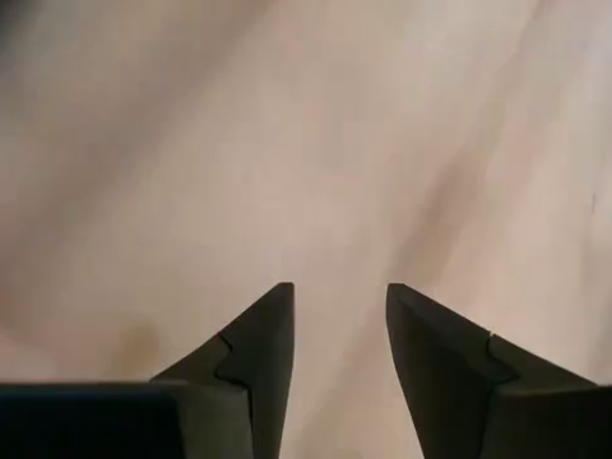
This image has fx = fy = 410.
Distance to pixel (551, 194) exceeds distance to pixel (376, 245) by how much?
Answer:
3.7 cm
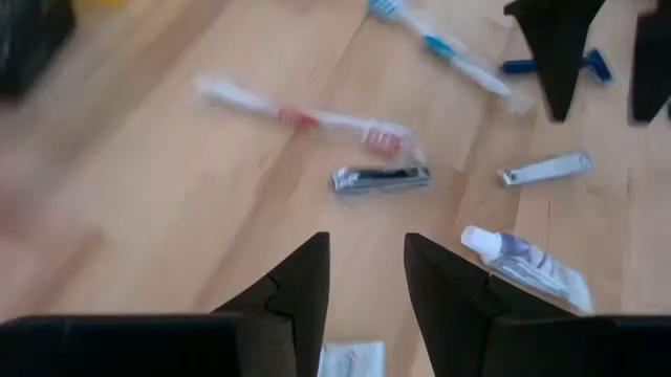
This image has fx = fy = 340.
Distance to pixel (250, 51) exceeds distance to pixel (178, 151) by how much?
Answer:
4.3 cm
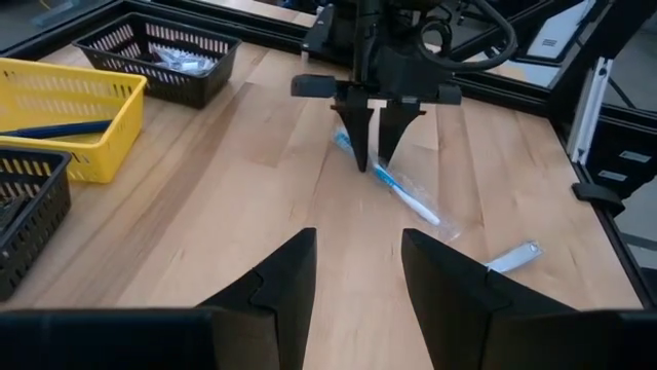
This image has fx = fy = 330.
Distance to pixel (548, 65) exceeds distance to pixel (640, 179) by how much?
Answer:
191.4 cm
